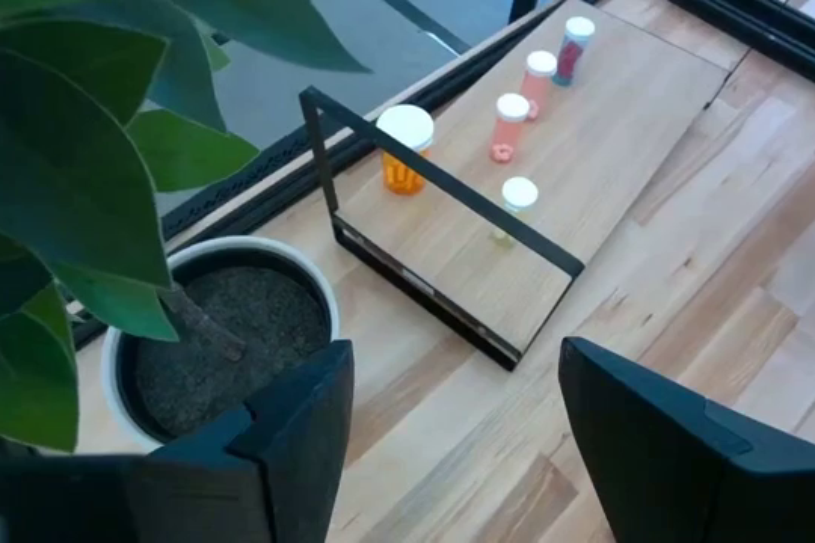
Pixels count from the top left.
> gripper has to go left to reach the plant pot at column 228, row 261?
yep
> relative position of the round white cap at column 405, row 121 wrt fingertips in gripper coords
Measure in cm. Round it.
left: 2 centimetres / up: 4 centimetres / forward: 31 centimetres
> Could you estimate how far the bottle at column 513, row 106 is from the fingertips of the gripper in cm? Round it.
around 34 centimetres
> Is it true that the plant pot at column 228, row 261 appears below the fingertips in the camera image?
nope
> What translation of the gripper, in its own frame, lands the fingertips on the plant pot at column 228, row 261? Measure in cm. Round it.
left: 13 centimetres / down: 4 centimetres / forward: 20 centimetres
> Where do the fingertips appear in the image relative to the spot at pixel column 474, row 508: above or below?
above
